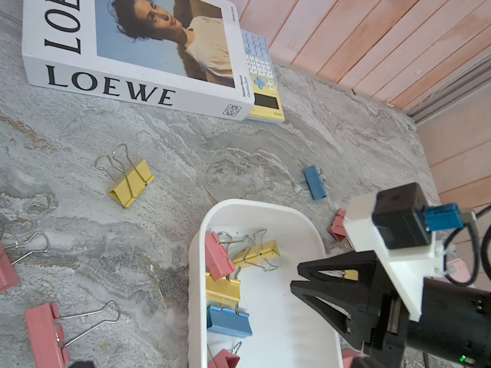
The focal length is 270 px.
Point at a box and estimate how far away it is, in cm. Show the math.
Pixel: (131, 36)
Endpoints: (23, 17), (244, 53)
Size in the image = sqrt((244 - 23)**2 + (53 - 17)**2) = 224 px
True size ~ 26.0 cm
Depth = focal length * true size / size in the image = 270 * 26.0 / 224 = 31.3 cm
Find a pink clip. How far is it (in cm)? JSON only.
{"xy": [219, 264], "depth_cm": 29.5}
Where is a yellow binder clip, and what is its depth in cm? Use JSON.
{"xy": [134, 181], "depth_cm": 29.3}
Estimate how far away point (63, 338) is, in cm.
23.7
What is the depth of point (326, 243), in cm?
41.4
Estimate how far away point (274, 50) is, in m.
0.51
